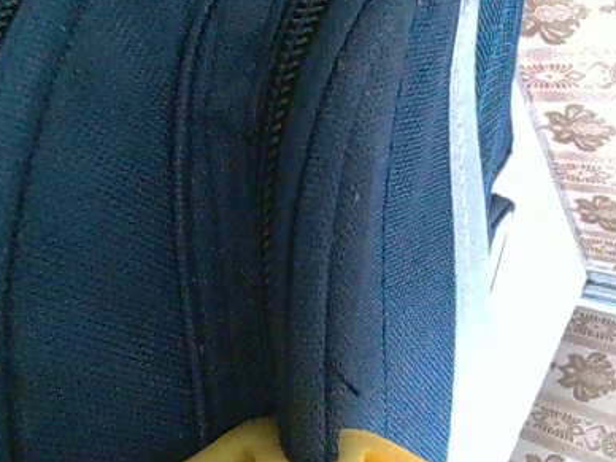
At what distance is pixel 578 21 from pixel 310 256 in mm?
515

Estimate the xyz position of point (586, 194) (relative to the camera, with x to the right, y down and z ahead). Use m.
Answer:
(0.312, -0.041, 0.694)

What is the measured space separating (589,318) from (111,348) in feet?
2.735

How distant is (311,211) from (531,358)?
0.659m

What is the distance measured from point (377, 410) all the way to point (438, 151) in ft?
0.143

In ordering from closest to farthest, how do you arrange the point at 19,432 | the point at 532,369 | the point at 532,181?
the point at 19,432 < the point at 532,181 < the point at 532,369

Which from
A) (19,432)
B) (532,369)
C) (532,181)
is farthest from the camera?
(532,369)

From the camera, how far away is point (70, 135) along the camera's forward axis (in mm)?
88

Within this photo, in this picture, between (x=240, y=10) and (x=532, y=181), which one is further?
(x=532, y=181)

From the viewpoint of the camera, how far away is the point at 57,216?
8.7cm

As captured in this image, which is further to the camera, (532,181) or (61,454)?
(532,181)

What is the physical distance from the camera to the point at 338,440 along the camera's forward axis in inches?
3.26

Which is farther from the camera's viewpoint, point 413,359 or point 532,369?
point 532,369

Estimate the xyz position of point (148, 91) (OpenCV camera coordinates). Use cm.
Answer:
(-2.4, -2.1, 9.2)

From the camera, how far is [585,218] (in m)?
0.731

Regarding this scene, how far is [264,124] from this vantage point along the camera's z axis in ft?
0.293

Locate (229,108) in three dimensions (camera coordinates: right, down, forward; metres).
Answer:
(-0.012, -0.018, 0.092)

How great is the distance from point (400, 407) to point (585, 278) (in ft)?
2.424

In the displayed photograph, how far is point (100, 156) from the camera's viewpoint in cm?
8.9

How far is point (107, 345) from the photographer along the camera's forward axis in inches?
3.50

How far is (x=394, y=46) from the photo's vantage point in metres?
0.090

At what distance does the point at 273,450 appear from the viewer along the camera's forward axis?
0.082 metres
